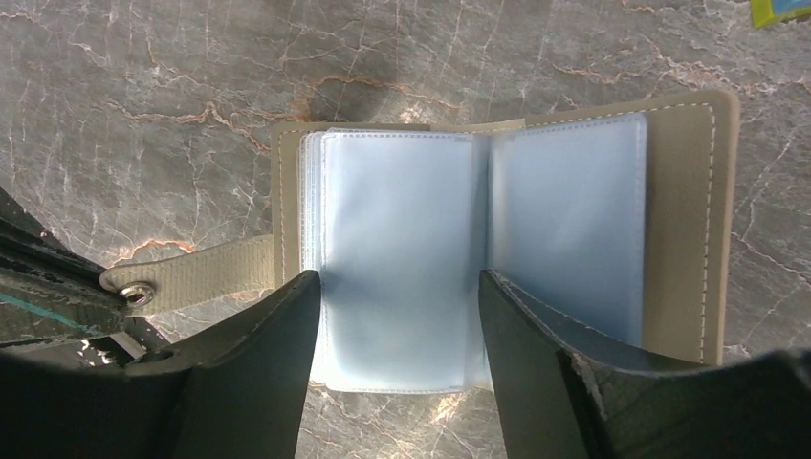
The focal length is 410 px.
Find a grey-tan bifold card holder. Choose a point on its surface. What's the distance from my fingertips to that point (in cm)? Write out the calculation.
Where the fingertips would meet: pixel (400, 278), depth ≈ 14.9 cm
Grey-tan bifold card holder: pixel (573, 200), depth ≈ 12.2 cm
Ahead = object depth - fingertip depth = 12.2 - 14.9 = -2.7 cm
Right of the fingertips ≈ 5.2 cm
Down from the fingertips ≈ -2.6 cm
Total distance = sqrt(ahead^2 + right^2 + down^2) = sqrt((-2.7)^2 + 5.2^2 + (-2.6)^2) = 6.4 cm
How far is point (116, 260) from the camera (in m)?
0.211
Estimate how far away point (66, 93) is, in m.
0.208
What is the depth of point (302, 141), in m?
0.145
